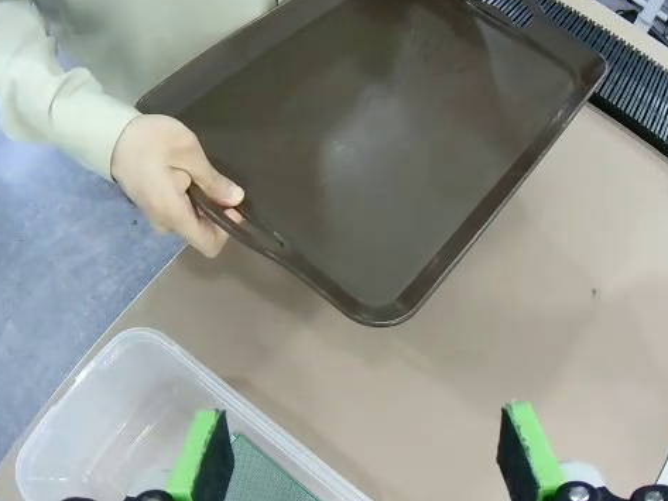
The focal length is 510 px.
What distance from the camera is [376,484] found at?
1.500 ft

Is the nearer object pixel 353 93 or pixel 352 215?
pixel 352 215

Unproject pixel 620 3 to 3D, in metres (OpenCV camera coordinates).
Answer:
(1.474, -1.308, 2.149)

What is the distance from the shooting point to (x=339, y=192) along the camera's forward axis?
0.428 metres

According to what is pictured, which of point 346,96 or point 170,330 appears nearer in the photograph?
point 346,96

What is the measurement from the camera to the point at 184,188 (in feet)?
1.217

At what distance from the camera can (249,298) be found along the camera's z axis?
1.756ft

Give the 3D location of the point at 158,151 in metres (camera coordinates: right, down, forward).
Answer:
(-0.132, -0.074, 0.363)

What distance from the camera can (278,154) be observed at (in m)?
0.445

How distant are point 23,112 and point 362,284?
335mm

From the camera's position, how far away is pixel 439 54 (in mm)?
502

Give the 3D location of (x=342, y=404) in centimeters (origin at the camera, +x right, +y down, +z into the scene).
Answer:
(0.7, 15.3, 49.1)

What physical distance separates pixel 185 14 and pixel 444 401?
1.551 ft

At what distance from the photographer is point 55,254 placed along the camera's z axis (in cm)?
146.2

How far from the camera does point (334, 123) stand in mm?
461

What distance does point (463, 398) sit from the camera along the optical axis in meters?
0.495

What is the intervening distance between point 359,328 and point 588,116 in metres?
0.461

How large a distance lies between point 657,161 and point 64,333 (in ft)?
4.966

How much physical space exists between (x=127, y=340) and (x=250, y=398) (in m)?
0.141

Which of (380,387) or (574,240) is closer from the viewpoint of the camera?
(380,387)

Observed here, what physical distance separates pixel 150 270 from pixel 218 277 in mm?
996

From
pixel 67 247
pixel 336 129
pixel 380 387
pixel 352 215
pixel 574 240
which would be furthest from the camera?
pixel 67 247

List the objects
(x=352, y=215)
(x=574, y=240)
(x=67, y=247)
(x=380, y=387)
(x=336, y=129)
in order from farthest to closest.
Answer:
(x=67, y=247), (x=574, y=240), (x=380, y=387), (x=336, y=129), (x=352, y=215)
